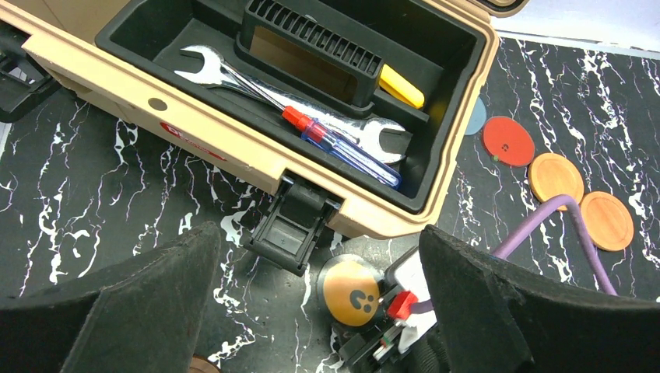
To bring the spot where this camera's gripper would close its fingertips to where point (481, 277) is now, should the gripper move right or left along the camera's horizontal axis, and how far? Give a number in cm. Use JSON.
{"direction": "right", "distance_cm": 4.6}

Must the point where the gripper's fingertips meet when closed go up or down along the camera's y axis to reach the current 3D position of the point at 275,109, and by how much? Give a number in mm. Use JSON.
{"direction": "up", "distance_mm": 92}

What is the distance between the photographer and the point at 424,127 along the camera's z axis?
31.2cm

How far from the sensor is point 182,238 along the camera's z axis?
0.12 m

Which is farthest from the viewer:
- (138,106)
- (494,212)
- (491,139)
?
(491,139)

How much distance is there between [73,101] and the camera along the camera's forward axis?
1.328 ft

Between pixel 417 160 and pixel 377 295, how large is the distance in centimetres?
18.6

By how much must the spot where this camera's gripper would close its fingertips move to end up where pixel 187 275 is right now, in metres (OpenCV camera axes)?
(-0.044, 0.012, -0.035)

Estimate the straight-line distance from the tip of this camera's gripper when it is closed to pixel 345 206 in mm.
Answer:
99

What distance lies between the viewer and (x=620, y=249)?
47.8 centimetres

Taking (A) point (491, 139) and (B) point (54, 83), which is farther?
(A) point (491, 139)

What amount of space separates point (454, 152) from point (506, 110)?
0.32m

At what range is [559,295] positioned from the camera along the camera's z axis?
0.233ft

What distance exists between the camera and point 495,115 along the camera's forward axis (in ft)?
1.70

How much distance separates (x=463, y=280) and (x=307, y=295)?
0.31 meters

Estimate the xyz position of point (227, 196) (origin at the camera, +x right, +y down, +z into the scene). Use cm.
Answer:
(-11.6, 0.9, 40.6)

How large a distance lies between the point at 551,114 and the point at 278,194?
0.50 metres

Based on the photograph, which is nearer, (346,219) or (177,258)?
(177,258)

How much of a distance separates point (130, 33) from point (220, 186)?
0.611ft

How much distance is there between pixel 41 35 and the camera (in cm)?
24.7

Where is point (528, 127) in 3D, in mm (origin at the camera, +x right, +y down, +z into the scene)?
(321, -99, 524)

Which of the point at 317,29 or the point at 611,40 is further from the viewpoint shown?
the point at 611,40

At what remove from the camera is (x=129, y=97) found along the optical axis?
24.0 cm

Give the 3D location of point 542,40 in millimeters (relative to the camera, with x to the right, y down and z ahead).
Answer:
(384, -263, 585)

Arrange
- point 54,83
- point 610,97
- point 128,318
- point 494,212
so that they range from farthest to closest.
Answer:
point 610,97 > point 494,212 > point 54,83 > point 128,318

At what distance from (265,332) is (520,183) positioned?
407 millimetres

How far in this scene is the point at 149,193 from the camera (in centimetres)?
39.0
